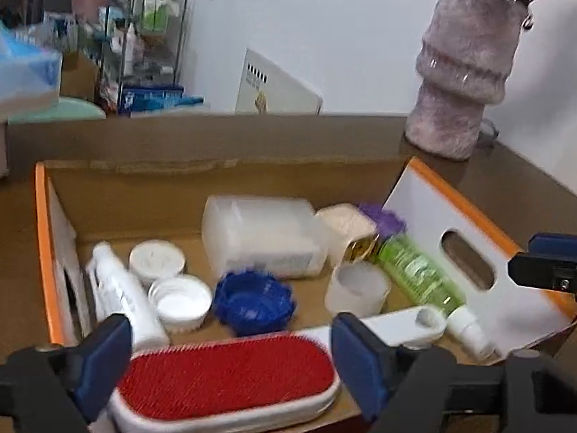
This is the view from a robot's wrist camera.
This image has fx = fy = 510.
<question>To turn away from the white cap located at x=464, y=326, should the wrist camera pan right or left?</question>
<answer>left</answer>
<question>To find the white cap located at x=464, y=326 in a copy of this photo rotated 180 degrees, should you look on the left or right?</question>
<answer>left</answer>
